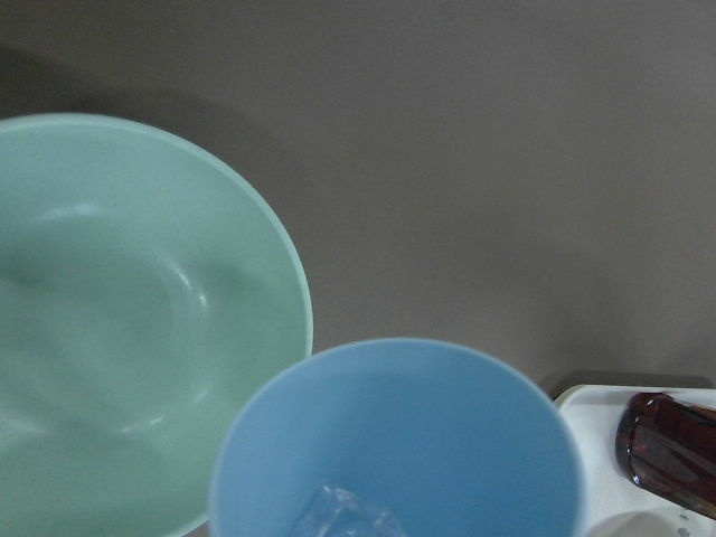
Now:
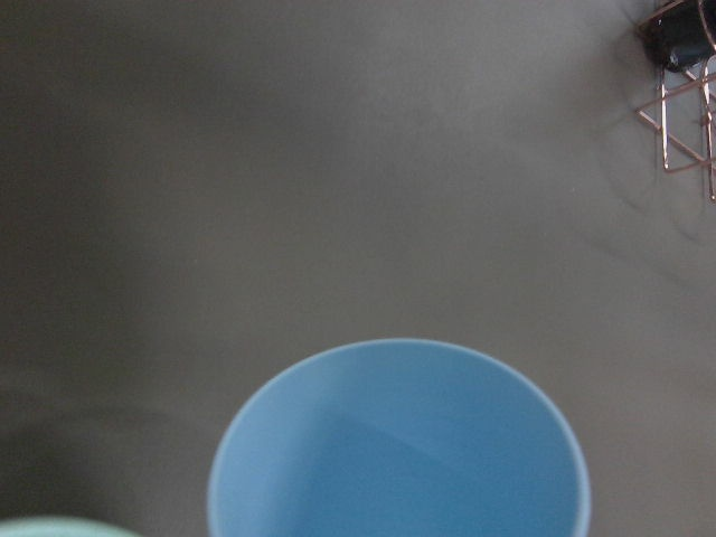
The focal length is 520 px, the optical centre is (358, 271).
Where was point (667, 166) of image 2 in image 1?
out of view
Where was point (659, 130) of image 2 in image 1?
out of view
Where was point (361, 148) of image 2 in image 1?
out of view
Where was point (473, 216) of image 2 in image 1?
out of view
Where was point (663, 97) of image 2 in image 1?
out of view
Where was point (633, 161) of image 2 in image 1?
out of view
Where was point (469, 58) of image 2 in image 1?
out of view
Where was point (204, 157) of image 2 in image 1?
out of view
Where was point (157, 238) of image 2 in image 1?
out of view
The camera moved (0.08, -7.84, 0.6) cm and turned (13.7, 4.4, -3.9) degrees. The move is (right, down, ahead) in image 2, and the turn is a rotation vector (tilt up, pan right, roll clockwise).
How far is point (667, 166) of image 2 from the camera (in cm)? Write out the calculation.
In image 1: out of view, so can't triangulate
Depth by eye ≈ 47.7 cm
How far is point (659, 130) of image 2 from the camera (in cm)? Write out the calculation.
In image 1: out of view, so can't triangulate
Depth by eye ≈ 47.8 cm
